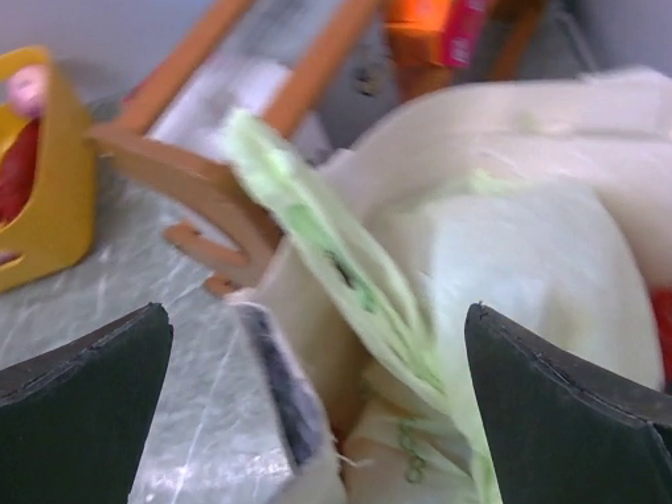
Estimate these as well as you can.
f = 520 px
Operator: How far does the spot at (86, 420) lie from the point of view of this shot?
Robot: 10.0 cm, roughly.
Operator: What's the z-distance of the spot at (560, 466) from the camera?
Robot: 8.8 cm, roughly.
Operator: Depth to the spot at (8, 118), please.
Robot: 75.5 cm from the camera.
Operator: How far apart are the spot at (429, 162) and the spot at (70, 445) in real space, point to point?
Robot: Approximately 22.4 cm.
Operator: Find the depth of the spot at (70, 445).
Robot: Maybe 9.5 cm.
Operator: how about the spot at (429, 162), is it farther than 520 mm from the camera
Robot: no
